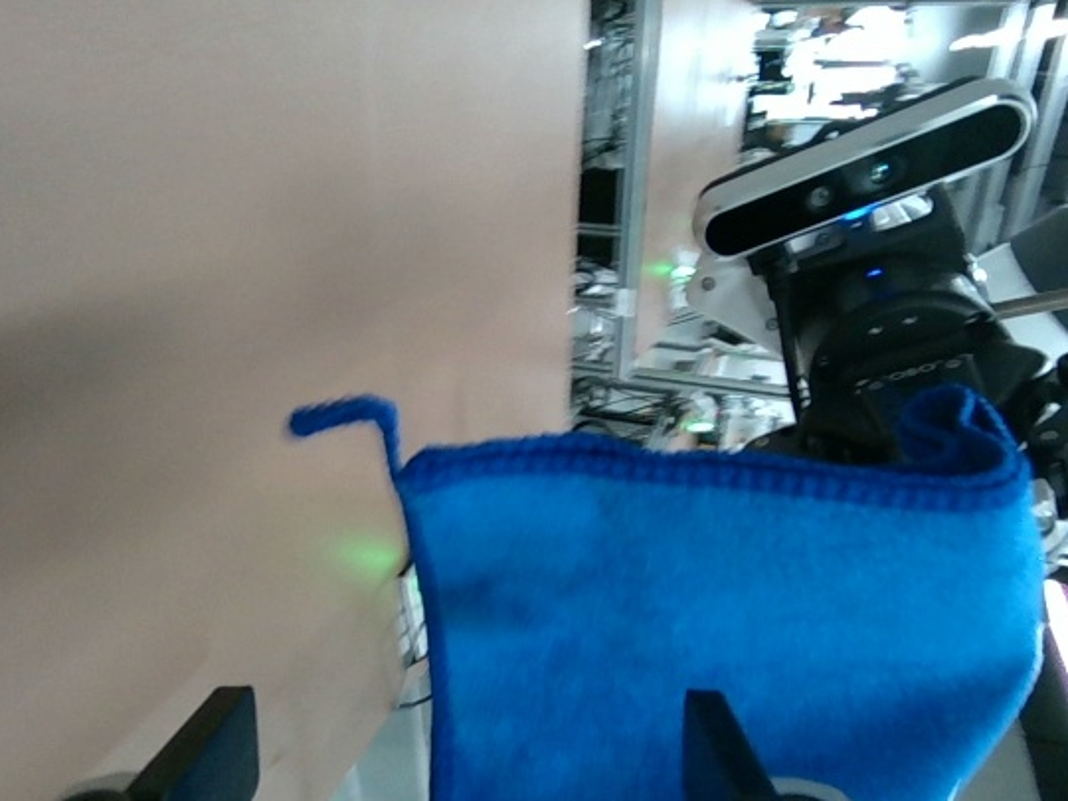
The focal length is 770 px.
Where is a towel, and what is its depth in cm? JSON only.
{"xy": [711, 659], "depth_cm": 19.0}
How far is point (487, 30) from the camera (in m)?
1.015
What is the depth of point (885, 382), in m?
0.319
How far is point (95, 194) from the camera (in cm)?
49.7
